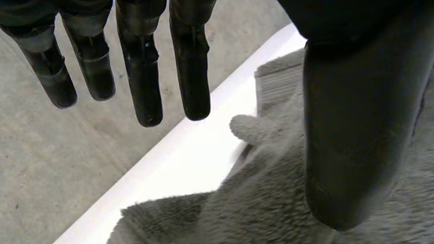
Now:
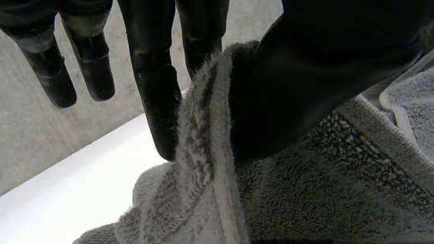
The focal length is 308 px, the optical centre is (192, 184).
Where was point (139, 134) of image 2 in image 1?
[191, 136]
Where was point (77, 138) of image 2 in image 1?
[126, 156]
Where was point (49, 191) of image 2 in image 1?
[112, 217]
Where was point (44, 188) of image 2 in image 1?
[105, 214]
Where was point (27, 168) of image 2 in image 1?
[84, 197]
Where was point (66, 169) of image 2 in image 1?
[122, 190]
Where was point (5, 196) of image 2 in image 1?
[68, 231]
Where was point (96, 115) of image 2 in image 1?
[140, 128]
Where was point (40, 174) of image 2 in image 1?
[97, 200]
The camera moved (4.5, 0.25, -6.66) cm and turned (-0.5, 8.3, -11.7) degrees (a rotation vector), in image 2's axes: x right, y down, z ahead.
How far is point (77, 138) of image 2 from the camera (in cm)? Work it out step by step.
Same point in image 1: (126, 156)
Lens distortion: small
Without the rotation = (126, 156) rotated by (0.5, -8.3, 11.7) degrees = (86, 134)
Disparity in x = 86 − 77 = 9 px, too small to triangulate
Depth by eye ≈ 74.0 cm
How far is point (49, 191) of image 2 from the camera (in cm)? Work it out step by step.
Same point in image 1: (112, 217)
Lens distortion: small
Without the rotation = (112, 217) rotated by (0.5, -8.3, 11.7) degrees = (57, 193)
Disparity in x = 57 − 49 = 8 px, too small to triangulate
Depth by eye ≈ 56.1 cm
